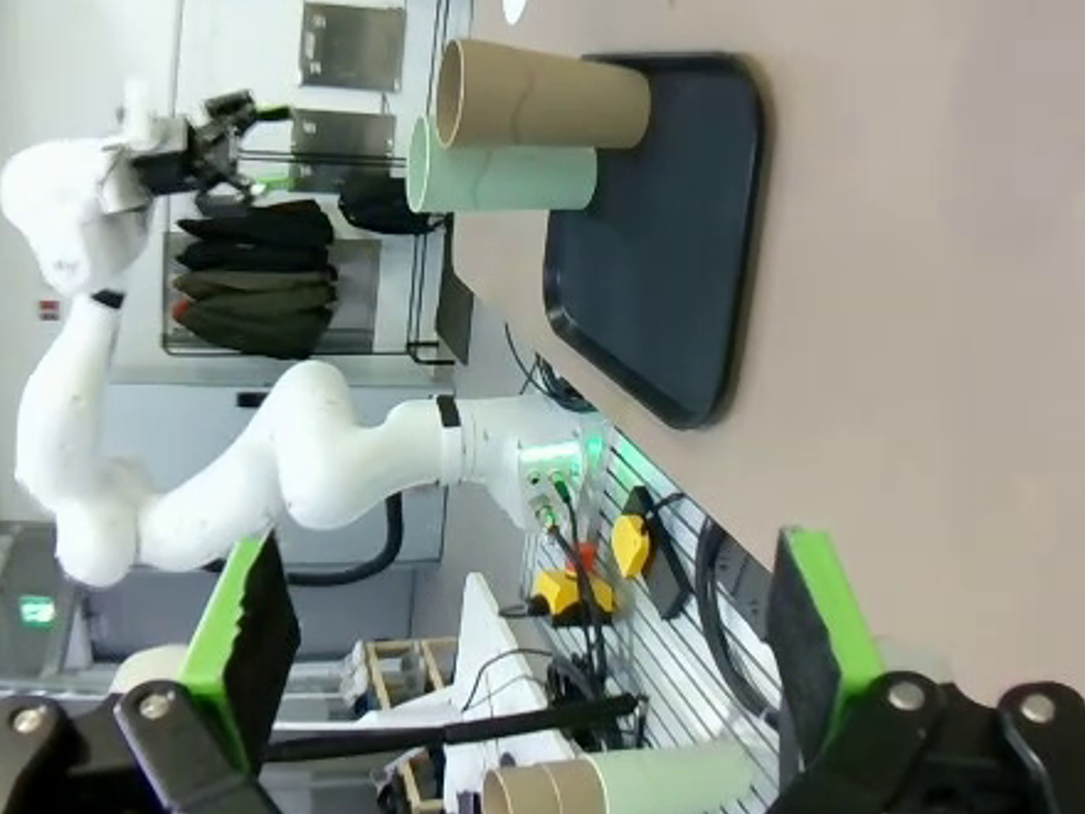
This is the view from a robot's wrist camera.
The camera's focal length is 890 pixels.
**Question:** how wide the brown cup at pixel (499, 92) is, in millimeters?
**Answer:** The brown cup at pixel (499, 92): about 67 millimeters.

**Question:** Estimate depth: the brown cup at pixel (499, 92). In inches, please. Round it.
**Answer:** It's 25 inches away.

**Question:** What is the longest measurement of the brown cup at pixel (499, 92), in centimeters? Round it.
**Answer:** around 17 centimeters

